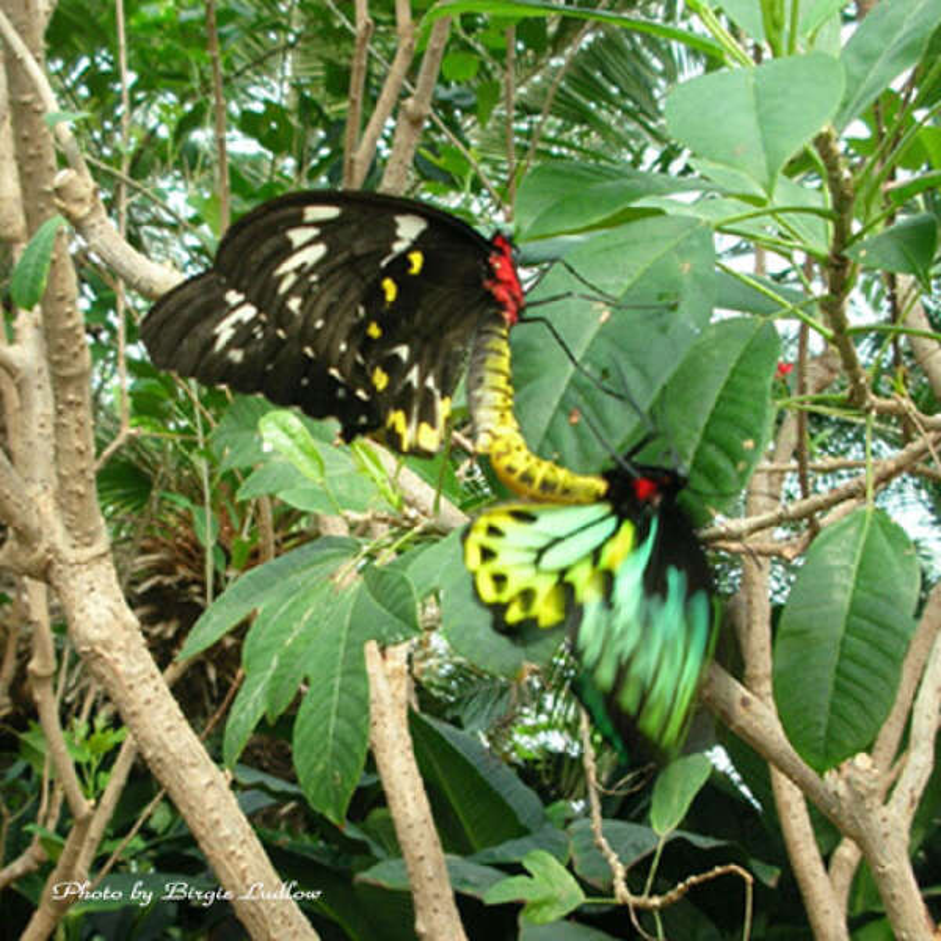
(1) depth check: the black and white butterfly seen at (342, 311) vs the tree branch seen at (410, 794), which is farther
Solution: the tree branch
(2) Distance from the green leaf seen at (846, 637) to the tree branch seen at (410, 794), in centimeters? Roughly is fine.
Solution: about 25 centimetres
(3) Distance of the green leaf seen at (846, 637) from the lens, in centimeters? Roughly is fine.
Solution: about 37 centimetres
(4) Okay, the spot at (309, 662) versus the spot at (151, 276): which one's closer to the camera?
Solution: the spot at (309, 662)
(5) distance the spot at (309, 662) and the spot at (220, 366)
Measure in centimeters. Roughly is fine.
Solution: about 10 centimetres
